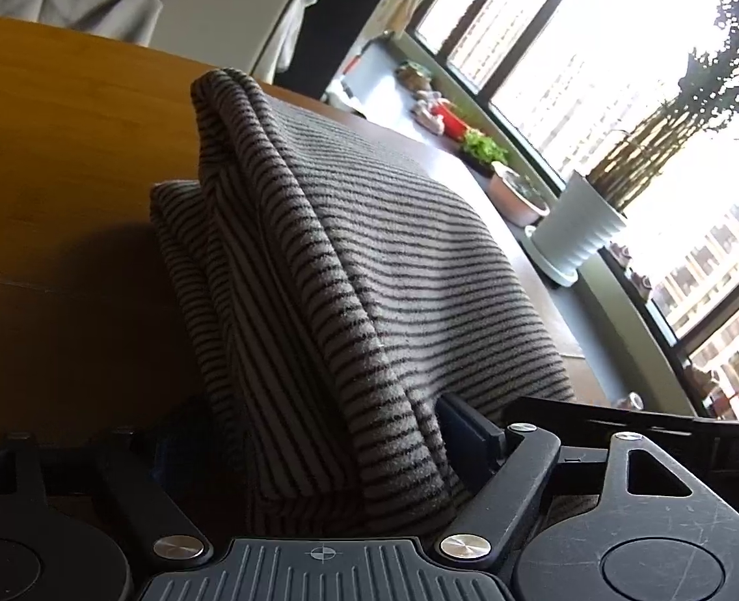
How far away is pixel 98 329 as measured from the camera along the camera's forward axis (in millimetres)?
159

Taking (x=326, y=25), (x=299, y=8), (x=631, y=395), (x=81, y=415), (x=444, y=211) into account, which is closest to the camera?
(x=81, y=415)

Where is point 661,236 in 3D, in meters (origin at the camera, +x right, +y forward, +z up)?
(1.321, 1.895, 0.276)

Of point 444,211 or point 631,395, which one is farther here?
point 631,395

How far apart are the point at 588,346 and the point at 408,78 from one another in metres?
2.167

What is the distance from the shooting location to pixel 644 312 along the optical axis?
6.072 ft

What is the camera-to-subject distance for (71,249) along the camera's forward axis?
0.568 feet

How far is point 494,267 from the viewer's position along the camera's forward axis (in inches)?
7.56

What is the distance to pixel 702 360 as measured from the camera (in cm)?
167.9

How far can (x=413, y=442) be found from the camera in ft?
0.354

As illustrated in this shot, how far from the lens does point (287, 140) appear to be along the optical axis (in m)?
0.149

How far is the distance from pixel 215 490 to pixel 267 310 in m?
0.065

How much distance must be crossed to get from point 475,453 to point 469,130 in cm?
263.0

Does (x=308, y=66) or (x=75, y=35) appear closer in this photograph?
(x=75, y=35)

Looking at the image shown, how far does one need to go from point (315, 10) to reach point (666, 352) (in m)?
1.814

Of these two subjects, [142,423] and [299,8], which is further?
[299,8]

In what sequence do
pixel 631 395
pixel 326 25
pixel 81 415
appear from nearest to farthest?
pixel 81 415 → pixel 326 25 → pixel 631 395

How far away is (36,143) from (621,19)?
9.384 ft

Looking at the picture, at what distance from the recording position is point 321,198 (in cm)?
13.6

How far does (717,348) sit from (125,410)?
2137mm

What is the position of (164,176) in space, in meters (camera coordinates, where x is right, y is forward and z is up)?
(-0.108, 0.236, 0.066)

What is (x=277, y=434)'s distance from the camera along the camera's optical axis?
0.365ft

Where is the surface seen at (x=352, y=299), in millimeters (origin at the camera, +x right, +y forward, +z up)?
(-4, 116, 0)
